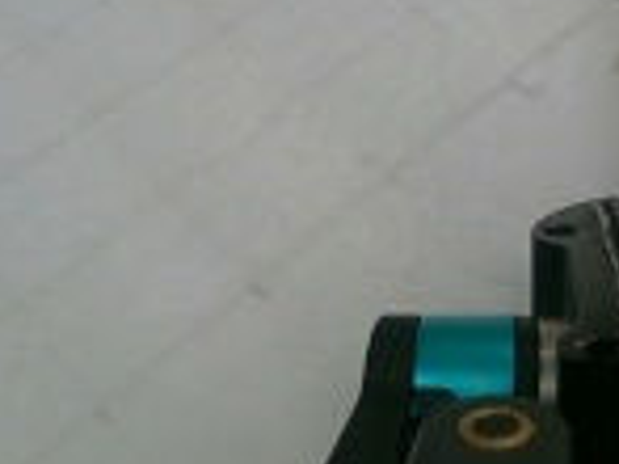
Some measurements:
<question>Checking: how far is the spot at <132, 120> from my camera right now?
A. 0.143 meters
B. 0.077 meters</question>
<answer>A</answer>
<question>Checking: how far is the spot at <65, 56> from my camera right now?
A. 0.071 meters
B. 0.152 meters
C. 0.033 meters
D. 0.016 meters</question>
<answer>B</answer>
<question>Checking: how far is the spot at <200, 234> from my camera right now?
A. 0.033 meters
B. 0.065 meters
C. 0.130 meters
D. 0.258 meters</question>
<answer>C</answer>
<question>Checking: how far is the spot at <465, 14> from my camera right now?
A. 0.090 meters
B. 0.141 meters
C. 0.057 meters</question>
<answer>B</answer>
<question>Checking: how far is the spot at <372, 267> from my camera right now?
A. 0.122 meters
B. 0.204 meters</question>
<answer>A</answer>
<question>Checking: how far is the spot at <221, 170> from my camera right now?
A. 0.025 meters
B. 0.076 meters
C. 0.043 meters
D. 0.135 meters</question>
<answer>D</answer>
